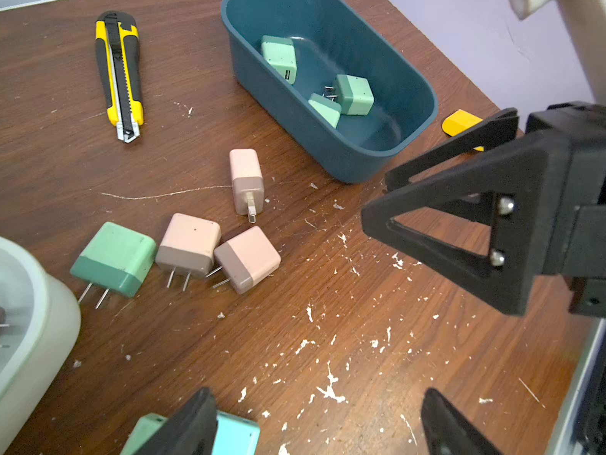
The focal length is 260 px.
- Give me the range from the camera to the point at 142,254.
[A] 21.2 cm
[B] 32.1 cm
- A
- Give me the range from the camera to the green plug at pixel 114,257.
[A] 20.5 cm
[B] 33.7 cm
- A
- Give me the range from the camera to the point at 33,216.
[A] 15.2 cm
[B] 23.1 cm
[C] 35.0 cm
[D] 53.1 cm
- B
